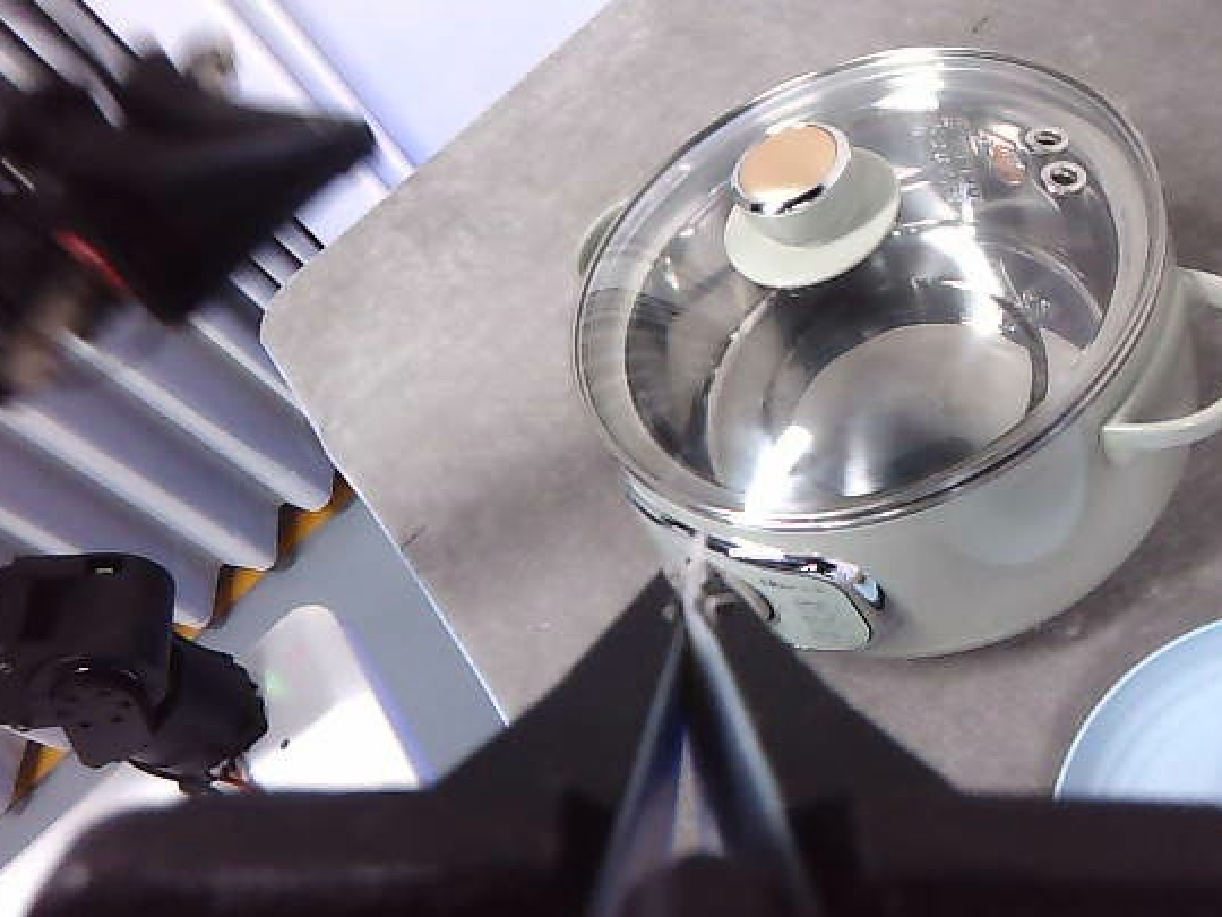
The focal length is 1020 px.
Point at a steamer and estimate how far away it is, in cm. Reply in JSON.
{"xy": [1012, 510], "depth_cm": 35.1}
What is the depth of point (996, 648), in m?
0.437
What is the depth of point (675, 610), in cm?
11.3
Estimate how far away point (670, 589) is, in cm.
12.0
